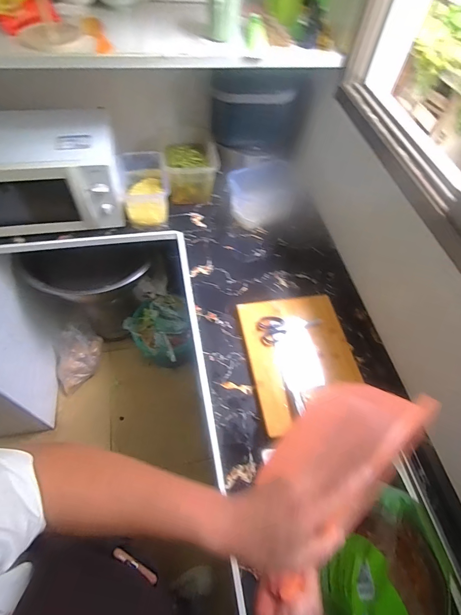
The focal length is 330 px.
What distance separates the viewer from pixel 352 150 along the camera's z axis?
988 mm

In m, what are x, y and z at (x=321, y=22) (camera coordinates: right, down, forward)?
(0.222, -0.697, 0.809)

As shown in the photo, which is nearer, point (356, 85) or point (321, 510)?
point (321, 510)

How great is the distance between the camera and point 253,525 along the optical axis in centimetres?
30.3

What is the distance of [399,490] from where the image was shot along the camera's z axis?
2.243 feet

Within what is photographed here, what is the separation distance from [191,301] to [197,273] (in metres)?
0.11

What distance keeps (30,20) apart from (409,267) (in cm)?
100.4

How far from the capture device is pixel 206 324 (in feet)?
3.08

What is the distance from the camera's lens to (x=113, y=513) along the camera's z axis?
0.31m

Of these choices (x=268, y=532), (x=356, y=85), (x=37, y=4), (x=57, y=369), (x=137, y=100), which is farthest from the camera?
(x=57, y=369)

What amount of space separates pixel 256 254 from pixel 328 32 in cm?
59.3

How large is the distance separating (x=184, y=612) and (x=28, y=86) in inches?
50.39

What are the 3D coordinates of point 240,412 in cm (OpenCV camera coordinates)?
(2.4, 25.2, 79.5)

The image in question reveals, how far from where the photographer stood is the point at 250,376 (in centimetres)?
84.5

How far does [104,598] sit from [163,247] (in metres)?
1.27

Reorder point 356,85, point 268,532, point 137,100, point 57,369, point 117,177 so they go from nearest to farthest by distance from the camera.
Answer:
point 268,532
point 356,85
point 117,177
point 137,100
point 57,369

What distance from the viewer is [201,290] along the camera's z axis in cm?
100.6

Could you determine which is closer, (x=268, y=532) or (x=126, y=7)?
(x=268, y=532)

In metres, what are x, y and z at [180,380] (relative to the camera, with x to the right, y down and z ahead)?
(-0.235, 0.341, 1.540)

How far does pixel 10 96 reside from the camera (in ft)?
3.10

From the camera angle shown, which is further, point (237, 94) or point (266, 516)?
point (237, 94)

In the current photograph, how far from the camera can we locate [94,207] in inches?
39.37

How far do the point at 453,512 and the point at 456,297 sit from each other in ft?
1.40
